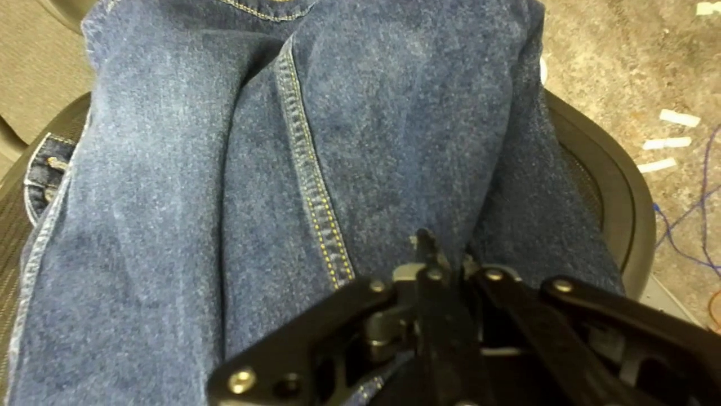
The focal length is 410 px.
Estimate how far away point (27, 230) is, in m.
0.363
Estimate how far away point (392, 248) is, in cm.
17.8
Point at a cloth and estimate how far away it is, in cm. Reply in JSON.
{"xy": [311, 127], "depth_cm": 21.3}
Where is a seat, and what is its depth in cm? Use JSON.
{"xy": [606, 176], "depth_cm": 20.4}
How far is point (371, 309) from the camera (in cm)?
11.2
